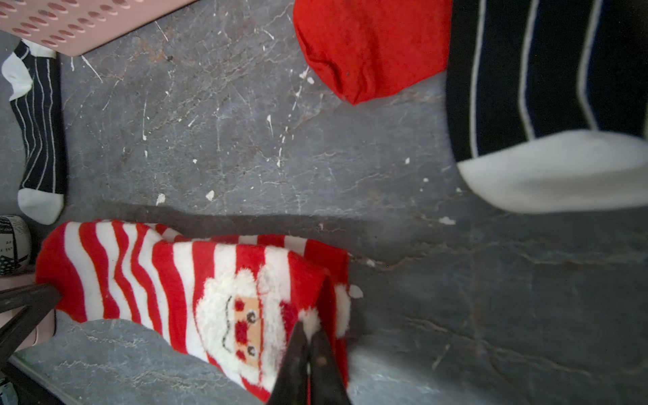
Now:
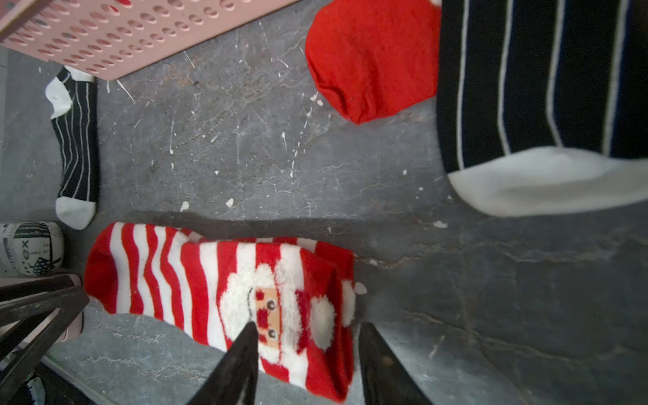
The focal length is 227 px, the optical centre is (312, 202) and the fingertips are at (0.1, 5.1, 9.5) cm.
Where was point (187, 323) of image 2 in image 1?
[164, 329]
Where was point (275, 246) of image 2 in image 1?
[259, 249]
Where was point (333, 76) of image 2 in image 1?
[326, 47]
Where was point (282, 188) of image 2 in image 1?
[268, 178]
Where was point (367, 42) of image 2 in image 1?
[365, 6]
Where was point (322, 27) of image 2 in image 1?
out of view
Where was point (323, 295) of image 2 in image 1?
[313, 308]
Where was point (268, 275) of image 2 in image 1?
[250, 283]
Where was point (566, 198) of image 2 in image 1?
[601, 192]
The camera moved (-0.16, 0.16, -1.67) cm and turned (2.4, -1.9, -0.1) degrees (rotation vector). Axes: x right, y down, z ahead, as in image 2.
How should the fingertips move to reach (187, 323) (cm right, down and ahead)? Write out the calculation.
Match in image 1: (164, 329)
Lens distortion: small
Without the rotation = (164, 329) rotated by (-2.4, 1.9, 0.1) degrees = (171, 339)
Parallax in x = 171 - 187 = -16 px
Pixels from centre = 171 - 312 = -141 px
Depth = (focal length * move right - pixels from centre * move ahead) / parallax = (227 * (-0.16) - (-141) * (-1.67)) / (-16) = (-36.32 - 235.47) / (-16) = -271.79 / (-16) = 17.0 cm
Right of the camera: about -9.4 cm
Down from the camera: about 8.3 cm
Offset = (right, down, depth) - fingertips = (-9.4, 8.3, 17.0) - (0.1, 5.1, 9.5) = (-9.5, 3.2, 7.5) cm
If I closed now, would that point be between the fingertips? no
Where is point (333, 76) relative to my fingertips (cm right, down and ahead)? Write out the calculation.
Match in image 1: (326, 47)
Lens distortion: small
Without the rotation = (326, 47) rotated by (-2.4, 1.9, 0.1) degrees = (333, 60)
Parallax in y = 60 - 76 = -16 px
Pixels from centre = 60 - 202 = -142 px
Depth = (focal length * move down - pixels from centre * move ahead) / parallax = (227 * 0.16 - (-142) * (-1.67)) / (-16) = (36.32 - 237.14) / (-16) = -200.82 / (-16) = 12.6 cm
Right of the camera: about 1.2 cm
Down from the camera: about -6.6 cm
Offset = (right, down, depth) - fingertips = (1.2, -6.6, 12.6) - (0.1, 5.1, 9.5) = (1.1, -11.7, 3.1) cm
If I closed now, would that point be between the fingertips? no
